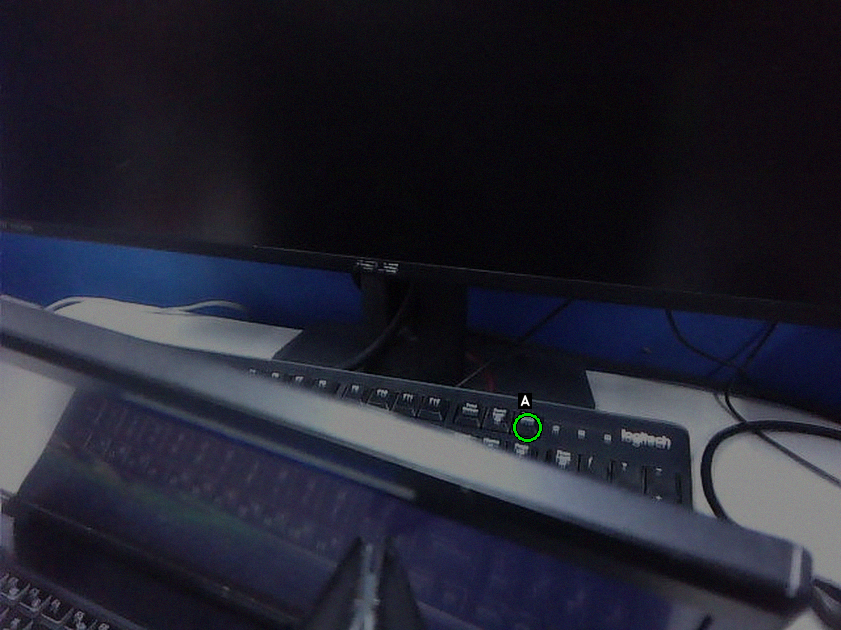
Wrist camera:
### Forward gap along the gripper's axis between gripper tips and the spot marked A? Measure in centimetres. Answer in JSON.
{"estimate_cm": 23.2}

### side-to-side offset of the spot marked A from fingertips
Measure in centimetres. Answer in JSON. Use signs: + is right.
{"right_cm": 6.9}

